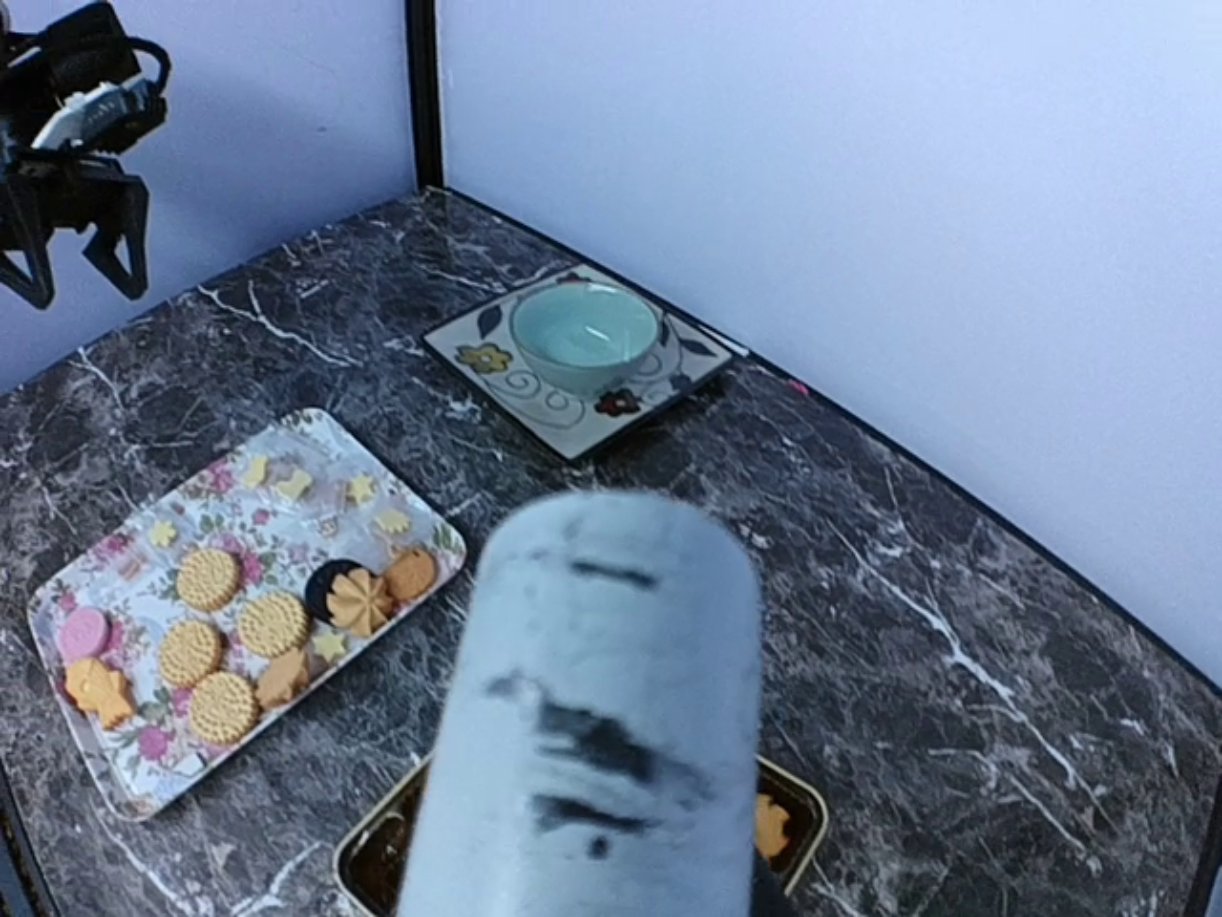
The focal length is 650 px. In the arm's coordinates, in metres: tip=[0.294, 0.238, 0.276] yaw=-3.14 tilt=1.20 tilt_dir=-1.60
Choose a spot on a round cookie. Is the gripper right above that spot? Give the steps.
Round cookie: pixel (210, 574)
Spot straight below the gripper: (553, 909)
Gap right in the image ~ -0.245 m
Gap up in the image ~ 0.185 m
Image right, in the arm's axes = (cos(yaw), sin(yaw)) = (cos(-3.14), sin(-3.14)) = (-1.000, -0.002)
Image up, in the arm's axes = (-sin(yaw), cos(yaw)) = (0.002, -1.000)
Move = gap right * image right + gap up * image up = -0.245 * (-1.000, -0.002) + 0.185 * (0.002, -1.000) = (0.245, -0.185) m
New position = tip + move = (0.294, 0.238) + (0.245, -0.185) = (0.539, 0.053) m
Length of the move = sqrt(0.245**2 + (-0.185)**2) = 0.307 m
Lined up (within 0.02 m)? 0.307 >= 0.02, so no
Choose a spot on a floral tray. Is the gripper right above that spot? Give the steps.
Floral tray: pixel (146, 763)
Spot straight below the gripper: (553, 909)
Gap right in the image ~ -0.257 m
Gap up in the image ~ 0.048 m
Image right, in the arm's axes = (cos(yaw), sin(yaw)) = (cos(-3.14), sin(-3.14)) = (-1.000, -0.002)
Image up, in the arm's axes = (-sin(yaw), cos(yaw)) = (0.002, -1.000)
Move = gap right * image right + gap up * image up = -0.257 * (-1.000, -0.002) + 0.048 * (0.002, -1.000) = (0.257, -0.047) m
New position = tip + move = (0.294, 0.238) + (0.257, -0.047) = (0.551, 0.191) m
Length of the move = sqrt(0.257**2 + (-0.047)**2) = 0.261 m
Lined up (within 0.02 m)? 0.261 >= 0.02, so no
